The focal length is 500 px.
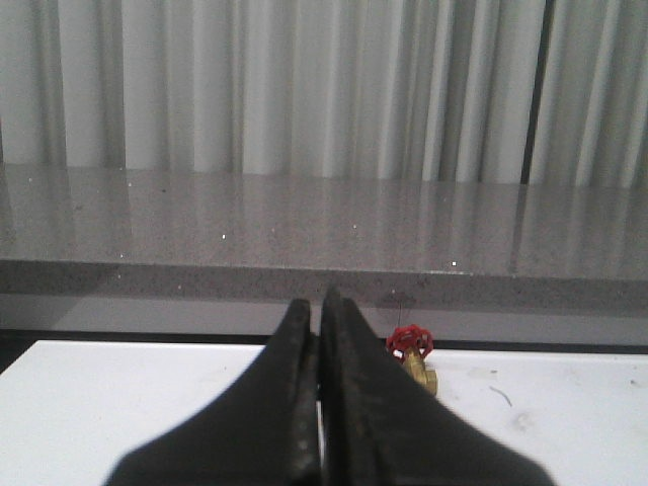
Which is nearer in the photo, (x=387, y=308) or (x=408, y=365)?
(x=408, y=365)

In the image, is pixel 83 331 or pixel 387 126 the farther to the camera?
pixel 387 126

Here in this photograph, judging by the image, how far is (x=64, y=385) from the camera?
492mm

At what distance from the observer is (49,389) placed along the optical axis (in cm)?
48.5

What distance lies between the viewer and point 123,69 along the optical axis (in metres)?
1.101

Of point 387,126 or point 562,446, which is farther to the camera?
point 387,126

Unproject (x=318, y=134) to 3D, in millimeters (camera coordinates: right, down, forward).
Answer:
(-15, -204, 1170)

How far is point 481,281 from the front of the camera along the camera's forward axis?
56.7 cm

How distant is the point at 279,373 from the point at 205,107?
1.115 meters

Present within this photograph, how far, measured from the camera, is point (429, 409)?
0.074 meters

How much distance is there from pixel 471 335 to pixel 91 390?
41.9 cm

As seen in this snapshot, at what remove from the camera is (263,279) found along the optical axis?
571mm

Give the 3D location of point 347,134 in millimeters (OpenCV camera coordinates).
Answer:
(55, -206, 1183)

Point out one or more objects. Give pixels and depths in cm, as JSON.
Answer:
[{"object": "brass red-handled valve", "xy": [413, 354], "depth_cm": 52.5}]

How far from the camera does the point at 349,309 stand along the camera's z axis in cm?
11.6

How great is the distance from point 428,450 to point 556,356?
0.600m

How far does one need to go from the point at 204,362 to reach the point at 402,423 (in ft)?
1.685

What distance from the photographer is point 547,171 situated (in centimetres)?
120.3
